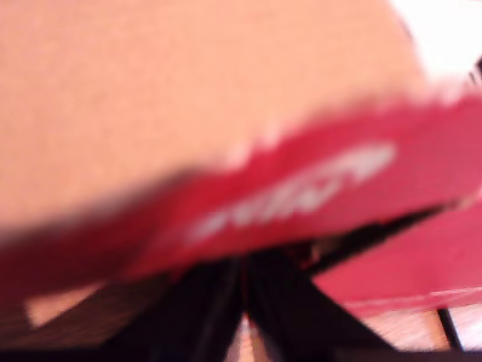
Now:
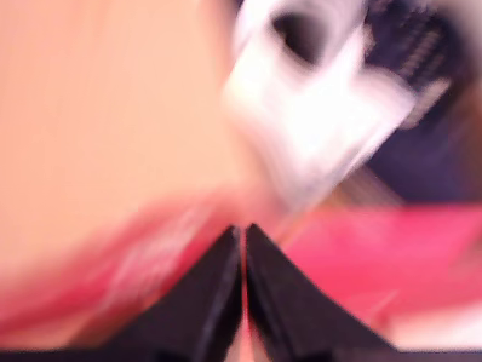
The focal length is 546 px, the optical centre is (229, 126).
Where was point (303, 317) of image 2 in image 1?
on the gripper
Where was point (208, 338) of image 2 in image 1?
on the gripper
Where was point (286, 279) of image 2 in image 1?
on the gripper
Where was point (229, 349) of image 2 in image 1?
on the gripper
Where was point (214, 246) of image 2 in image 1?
on the gripper
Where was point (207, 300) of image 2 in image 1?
on the gripper
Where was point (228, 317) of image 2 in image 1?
on the gripper
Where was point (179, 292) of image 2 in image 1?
on the gripper
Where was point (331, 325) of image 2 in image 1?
on the gripper
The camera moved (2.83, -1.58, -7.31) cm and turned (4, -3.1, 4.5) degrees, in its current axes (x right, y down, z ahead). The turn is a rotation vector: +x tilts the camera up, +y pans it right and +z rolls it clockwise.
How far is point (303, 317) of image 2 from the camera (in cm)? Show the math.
In image 1: it moves with the camera, so can't triangulate
Depth by eye ~ 8.7 cm
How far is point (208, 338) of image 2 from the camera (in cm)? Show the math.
In image 1: it moves with the camera, so can't triangulate
Depth by eye ~ 8.4 cm
